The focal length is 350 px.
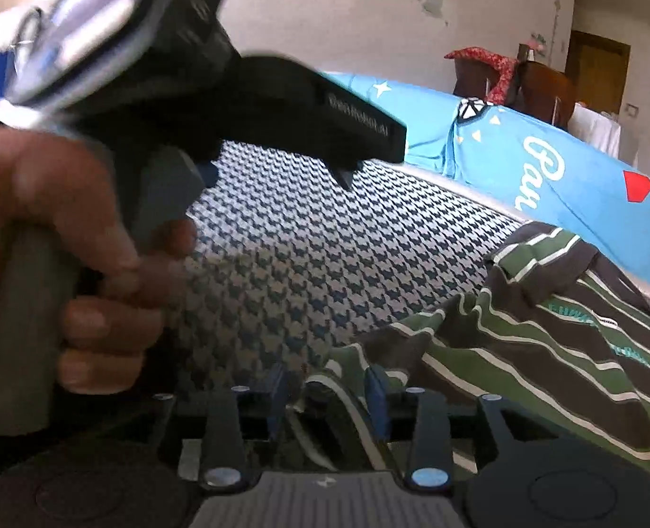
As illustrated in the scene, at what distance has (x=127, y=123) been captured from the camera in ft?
0.332

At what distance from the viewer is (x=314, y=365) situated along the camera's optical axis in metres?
0.222

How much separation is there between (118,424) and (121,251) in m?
0.046

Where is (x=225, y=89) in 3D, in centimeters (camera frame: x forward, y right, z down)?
(10.7, -3.4, -6.0)

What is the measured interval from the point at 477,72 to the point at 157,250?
193.1cm

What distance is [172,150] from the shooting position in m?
0.128

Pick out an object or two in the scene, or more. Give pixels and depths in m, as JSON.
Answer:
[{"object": "striped shirt", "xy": [559, 340], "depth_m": 0.263}]

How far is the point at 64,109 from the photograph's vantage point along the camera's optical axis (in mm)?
77

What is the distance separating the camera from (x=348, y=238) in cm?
39.2

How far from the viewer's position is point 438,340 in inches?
9.35

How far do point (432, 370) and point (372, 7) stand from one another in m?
1.849

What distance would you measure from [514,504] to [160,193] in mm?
145

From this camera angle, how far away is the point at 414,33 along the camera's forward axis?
1607 mm

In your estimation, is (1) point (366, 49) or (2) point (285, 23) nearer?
(2) point (285, 23)

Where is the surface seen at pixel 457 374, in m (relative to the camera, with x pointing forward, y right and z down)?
(0.212, 0.087, 0.072)

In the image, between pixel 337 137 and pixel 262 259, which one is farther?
pixel 262 259

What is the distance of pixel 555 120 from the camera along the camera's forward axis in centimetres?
123.5
